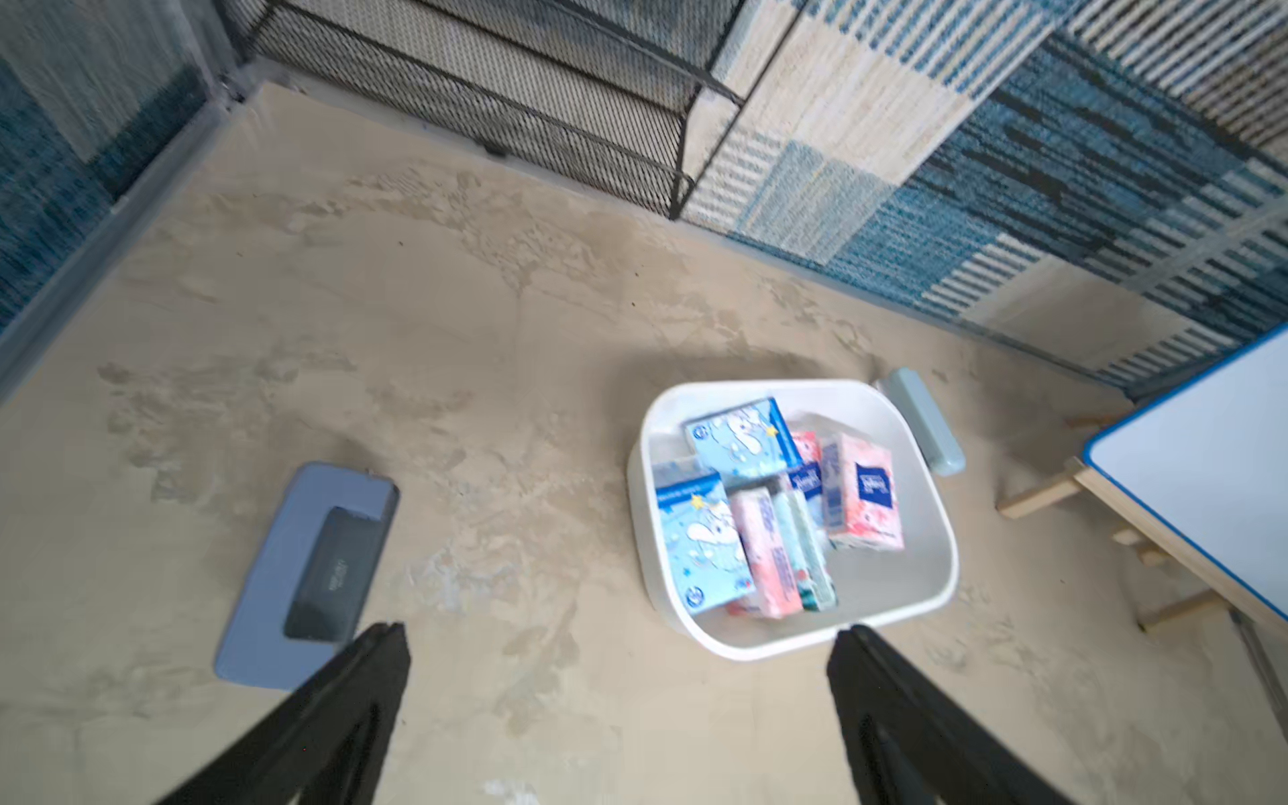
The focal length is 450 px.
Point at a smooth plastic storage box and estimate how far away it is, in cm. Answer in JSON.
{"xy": [892, 585], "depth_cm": 33.8}
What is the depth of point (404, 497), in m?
0.29
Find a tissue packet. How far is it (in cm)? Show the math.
Pixel: (704, 546)
Edges: (667, 554), (737, 532)
Size in pixels = sqrt((737 - 667)**2 + (554 - 532)**2) = 73 px
Real size ~ 4.8 cm
Depth = focal length * real size / size in pixels = 450 * 4.8 / 73 = 29.6 cm
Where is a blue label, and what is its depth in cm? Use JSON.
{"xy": [874, 481], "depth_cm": 34.8}
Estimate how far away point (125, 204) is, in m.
0.33
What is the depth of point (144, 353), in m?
0.28
